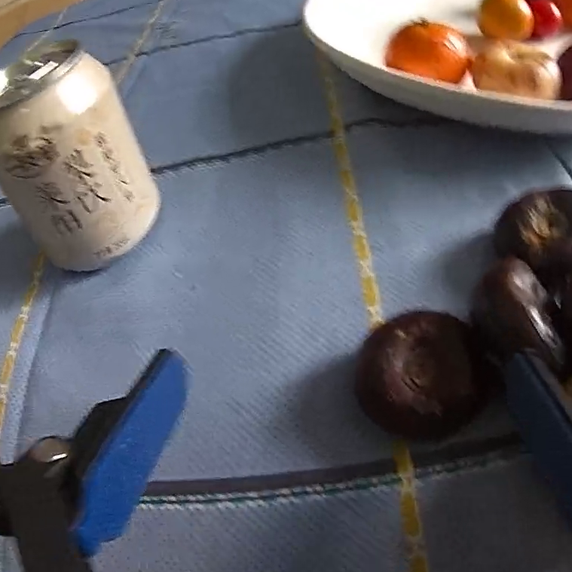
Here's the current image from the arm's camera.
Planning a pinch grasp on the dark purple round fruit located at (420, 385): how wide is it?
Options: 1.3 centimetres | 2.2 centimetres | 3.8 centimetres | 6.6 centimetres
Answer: 3.8 centimetres
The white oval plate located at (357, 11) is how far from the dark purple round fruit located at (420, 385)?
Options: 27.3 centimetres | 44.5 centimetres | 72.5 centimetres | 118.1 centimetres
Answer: 27.3 centimetres
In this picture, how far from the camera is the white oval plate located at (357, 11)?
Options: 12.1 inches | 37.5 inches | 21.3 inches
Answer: 12.1 inches
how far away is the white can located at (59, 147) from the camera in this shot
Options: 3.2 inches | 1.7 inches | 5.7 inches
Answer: 5.7 inches
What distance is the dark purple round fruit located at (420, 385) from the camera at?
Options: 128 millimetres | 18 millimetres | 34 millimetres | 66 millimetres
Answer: 128 millimetres
